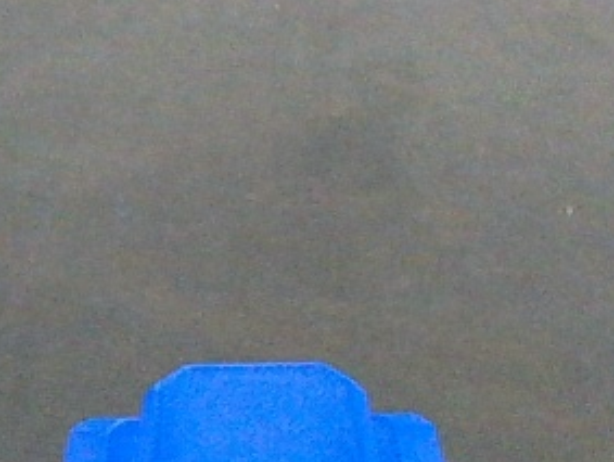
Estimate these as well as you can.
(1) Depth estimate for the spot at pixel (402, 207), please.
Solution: Somewhere near 493 millimeters.
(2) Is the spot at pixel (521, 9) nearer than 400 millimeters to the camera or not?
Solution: no
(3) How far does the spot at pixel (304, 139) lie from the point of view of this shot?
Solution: It's roughly 551 millimeters from the lens.
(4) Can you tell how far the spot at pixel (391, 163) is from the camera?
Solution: 532 millimeters from the camera.
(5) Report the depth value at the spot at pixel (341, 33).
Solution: 695 millimeters or so.
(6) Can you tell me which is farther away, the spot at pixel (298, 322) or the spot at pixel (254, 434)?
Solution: The spot at pixel (298, 322) is deeper.
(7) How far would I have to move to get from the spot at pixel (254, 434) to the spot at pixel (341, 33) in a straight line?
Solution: roughly 642 millimeters
